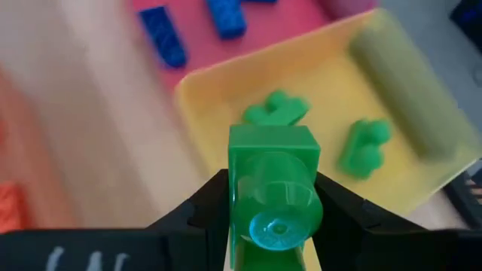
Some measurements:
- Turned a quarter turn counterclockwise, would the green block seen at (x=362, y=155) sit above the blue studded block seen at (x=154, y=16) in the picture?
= yes
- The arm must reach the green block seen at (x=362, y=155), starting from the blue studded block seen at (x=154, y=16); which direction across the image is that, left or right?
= right
